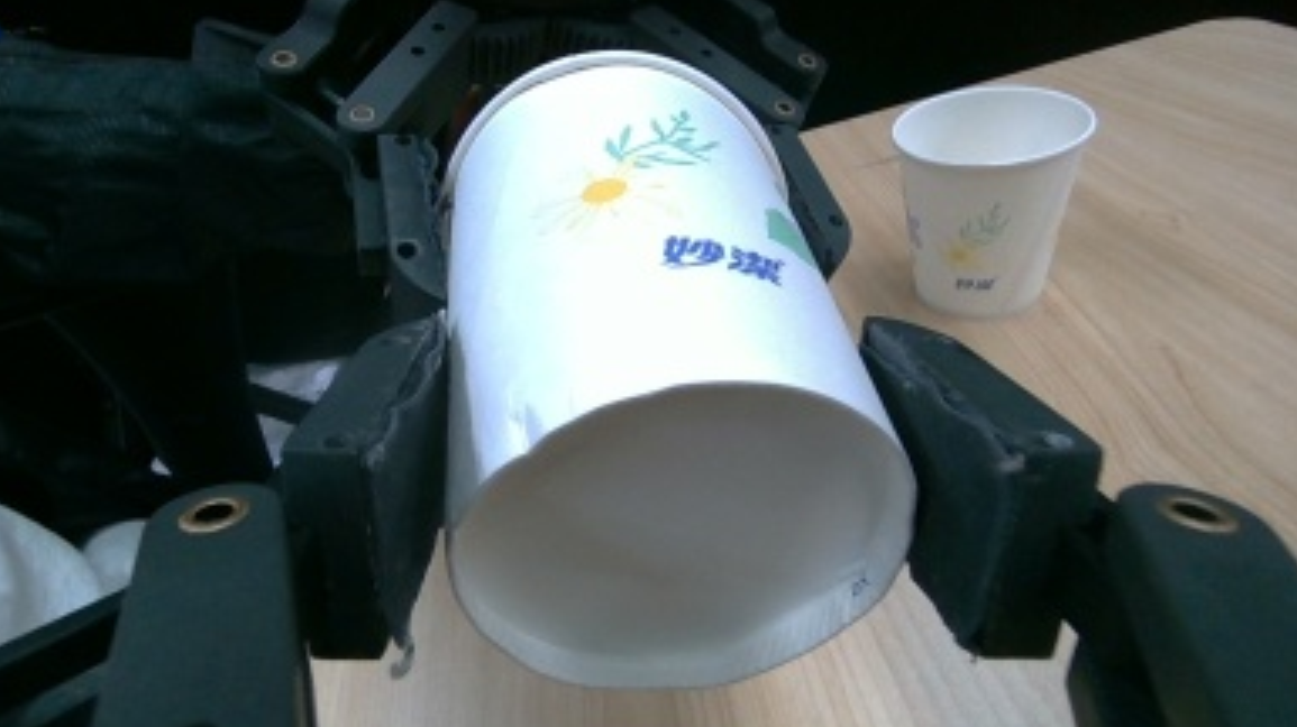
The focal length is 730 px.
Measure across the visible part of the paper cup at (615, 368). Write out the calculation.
Actual span ≈ 4.4 cm
Opposite edges: (453, 368), (860, 368)
Span in the image = 860 - 453 = 407 px
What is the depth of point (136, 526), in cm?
35.0
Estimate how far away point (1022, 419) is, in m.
0.07
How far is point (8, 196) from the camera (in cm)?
28.1
